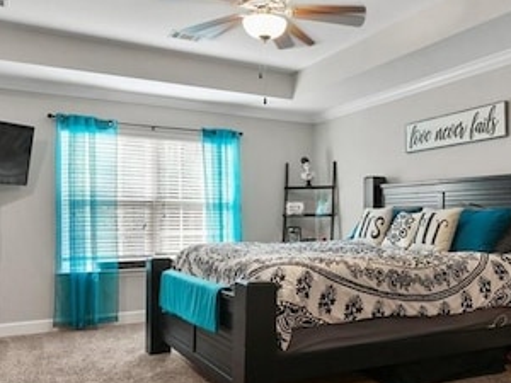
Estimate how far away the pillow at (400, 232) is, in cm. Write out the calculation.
Opposite edges: (411, 211), (394, 248)
Real size: about 32.3 cm
Size in pixels = sqrt((411 - 394)^2 + (248 - 211)^2) = 41 px
Focal length: about 550 px
Distance = focal length * real size / size in pixels = 550 * 32.3 / 41 = 433.3 cm
